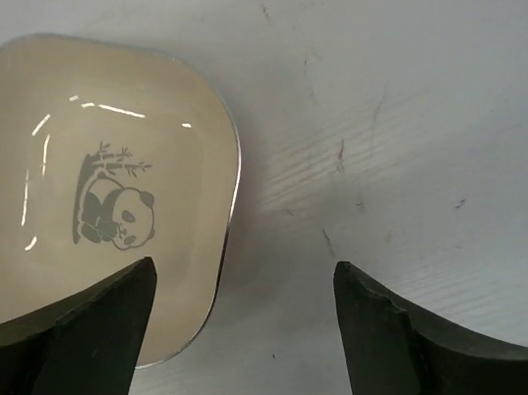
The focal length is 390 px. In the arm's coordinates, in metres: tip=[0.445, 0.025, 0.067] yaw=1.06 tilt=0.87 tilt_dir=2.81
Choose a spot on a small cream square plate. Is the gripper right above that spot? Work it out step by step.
Small cream square plate: pixel (96, 150)
Where the gripper would land: (264, 259)
Error right in the picture ≈ -0.090 m
Error up in the picture ≈ 0.054 m
Picture right, in the arm's axes = (cos(yaw), sin(yaw)) = (cos(1.06), sin(1.06)) = (0.489, 0.872)
Picture up, in the arm's axes = (-sin(yaw), cos(yaw)) = (-0.872, 0.489)
Move = error right × picture right + error up × picture up = -0.090 × (0.489, 0.872) + 0.054 × (-0.872, 0.489) = (-0.091, -0.052) m
Goal = tip + move = (0.445, 0.025) + (-0.091, -0.052) = (0.354, -0.027) m
Length of the move = √((-0.091)² + (-0.052)²) = 0.105 m
Lined up (within 0.02 m)? 0.105 ≥ 0.02, so no
